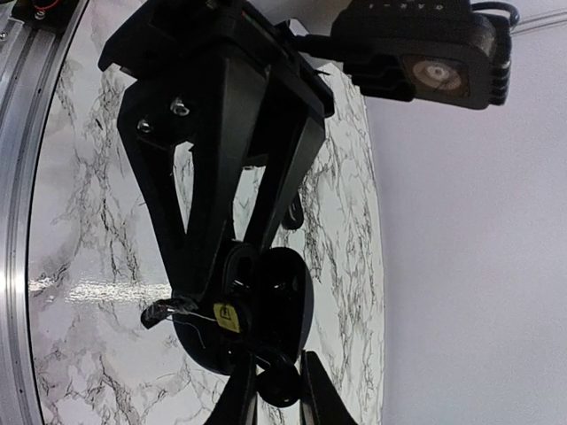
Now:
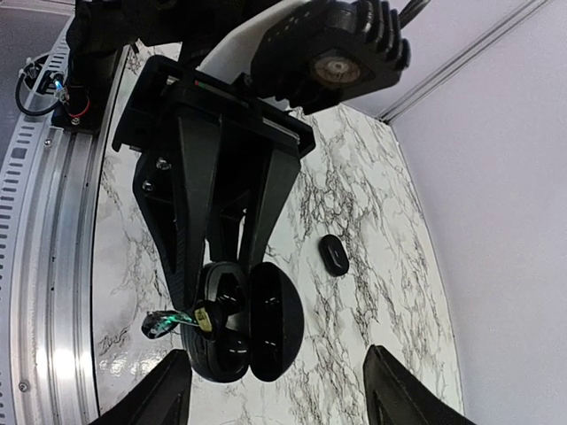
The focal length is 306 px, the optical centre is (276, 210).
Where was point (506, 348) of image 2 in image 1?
[433, 329]
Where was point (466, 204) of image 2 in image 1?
[421, 183]
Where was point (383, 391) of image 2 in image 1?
on the gripper
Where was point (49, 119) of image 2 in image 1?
[9, 8]
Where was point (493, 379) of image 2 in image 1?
[416, 355]
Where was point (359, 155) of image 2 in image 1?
hidden
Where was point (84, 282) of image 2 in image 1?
[22, 208]
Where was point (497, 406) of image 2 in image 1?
[415, 382]
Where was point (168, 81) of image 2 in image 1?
moved
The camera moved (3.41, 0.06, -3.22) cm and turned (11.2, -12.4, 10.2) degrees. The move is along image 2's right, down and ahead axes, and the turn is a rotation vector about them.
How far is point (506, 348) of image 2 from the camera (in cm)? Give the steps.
In image 1: (433, 329)
Lens distortion: too large to triangulate
Depth ~ 49.8 cm
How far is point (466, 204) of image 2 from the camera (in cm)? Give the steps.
In image 1: (421, 183)
Lens distortion: too large to triangulate
Depth ~ 64.4 cm
